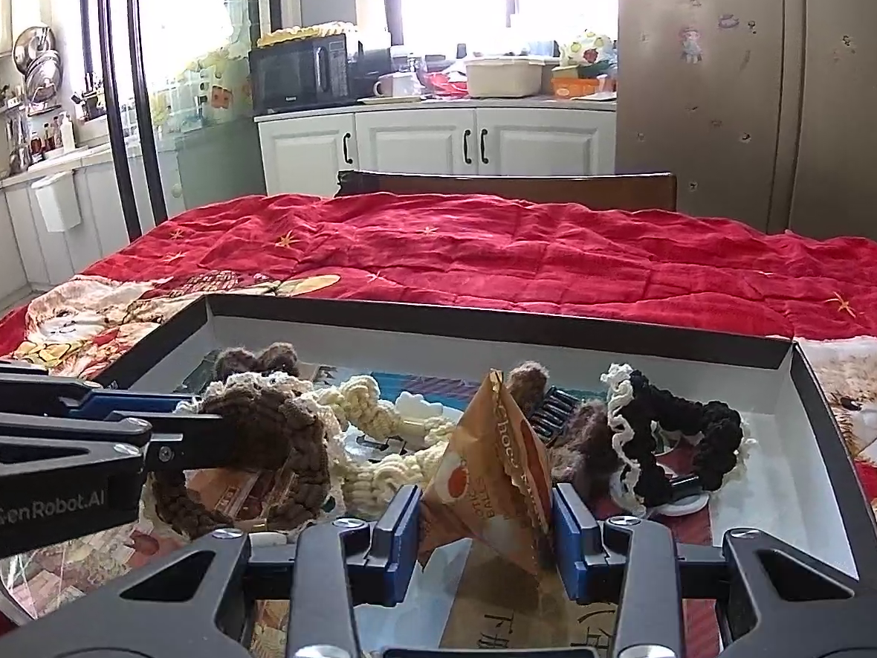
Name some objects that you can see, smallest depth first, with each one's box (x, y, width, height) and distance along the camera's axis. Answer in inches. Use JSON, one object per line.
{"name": "black crochet scrunchie", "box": [620, 371, 122, 137], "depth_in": 7.5}
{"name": "wooden chair", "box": [337, 171, 340, 40], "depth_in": 24.8}
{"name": "white plastic container", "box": [465, 56, 86, 41], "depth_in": 65.2}
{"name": "black microwave", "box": [250, 34, 105, 81], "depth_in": 69.3}
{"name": "white mug", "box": [374, 71, 47, 26], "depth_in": 69.7}
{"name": "white plastic container", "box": [30, 170, 52, 63], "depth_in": 80.4}

